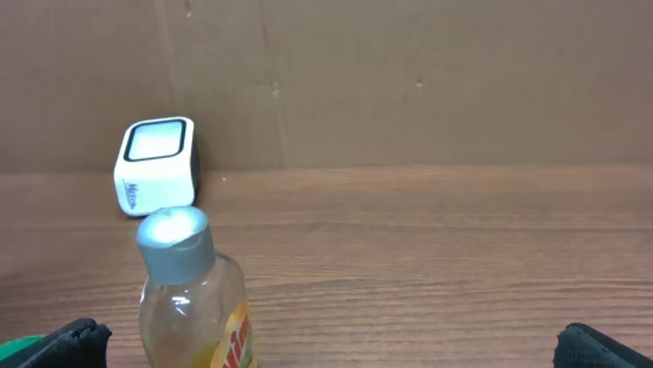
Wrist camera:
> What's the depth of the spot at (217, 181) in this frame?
Approx. 64.1 cm.
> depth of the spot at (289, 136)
Approx. 64.3 cm.
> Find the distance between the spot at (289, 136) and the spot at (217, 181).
Approx. 12.0 cm.
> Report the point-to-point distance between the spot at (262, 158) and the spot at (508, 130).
Approx. 34.8 cm.
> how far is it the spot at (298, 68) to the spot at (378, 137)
Approx. 14.4 cm.
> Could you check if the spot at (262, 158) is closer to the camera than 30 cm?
No.
